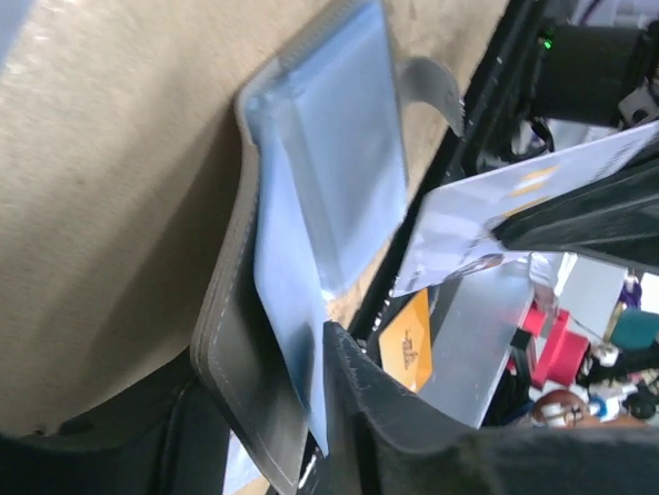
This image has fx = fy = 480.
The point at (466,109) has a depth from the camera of 28 centimeters.
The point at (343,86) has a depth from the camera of 16 centimeters.
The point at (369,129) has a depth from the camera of 18 centimeters.
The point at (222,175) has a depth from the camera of 14 centimeters.
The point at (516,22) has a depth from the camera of 30 centimeters.
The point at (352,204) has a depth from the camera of 18 centimeters.
